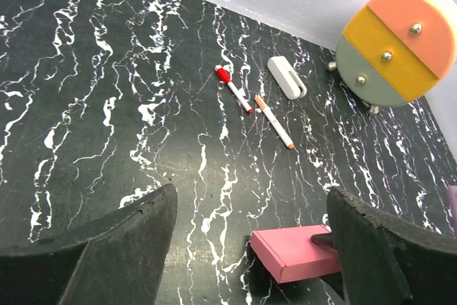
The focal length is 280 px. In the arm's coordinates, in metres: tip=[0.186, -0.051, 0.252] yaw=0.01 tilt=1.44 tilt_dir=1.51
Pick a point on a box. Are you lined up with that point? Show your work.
Box: pixel (295, 260)
Where the gripper would land if lowered vertically: (164, 261)
Offset right in the image ~ 0.140 m
Offset up in the image ~ 0.002 m
Image right, in the arm's axes = (cos(yaw), sin(yaw)) = (cos(0.01), sin(0.01)) = (1.000, 0.010)
Image up, in the arm's axes = (-sin(yaw), cos(yaw)) = (-0.010, 1.000)
Move = offset right * image right + offset up * image up = 0.140 * (1.000, 0.010) + 0.002 * (-0.010, 1.000) = (0.140, 0.003) m
Target = tip + move = (0.186, -0.051) + (0.140, 0.003) = (0.326, -0.048) m
Length of the move = sqrt(0.140**2 + 0.003**2) = 0.140 m
Lined up (within 0.02 m)? 0.140 >= 0.02, so no
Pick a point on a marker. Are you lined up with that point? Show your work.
Marker: pixel (222, 73)
Where the gripper would land if lowered vertically: (164, 261)
Offset right in the image ~ 0.046 m
Offset up in the image ~ 0.340 m
Image right, in the arm's axes = (cos(yaw), sin(yaw)) = (cos(0.01), sin(0.01)) = (1.000, 0.010)
Image up, in the arm's axes = (-sin(yaw), cos(yaw)) = (-0.010, 1.000)
Move = offset right * image right + offset up * image up = 0.046 * (1.000, 0.010) + 0.340 * (-0.010, 1.000) = (0.043, 0.340) m
Target = tip + move = (0.186, -0.051) + (0.043, 0.340) = (0.229, 0.289) m
Length of the move = sqrt(0.043**2 + 0.340**2) = 0.343 m
Lined up (within 0.02 m)? 0.343 >= 0.02, so no
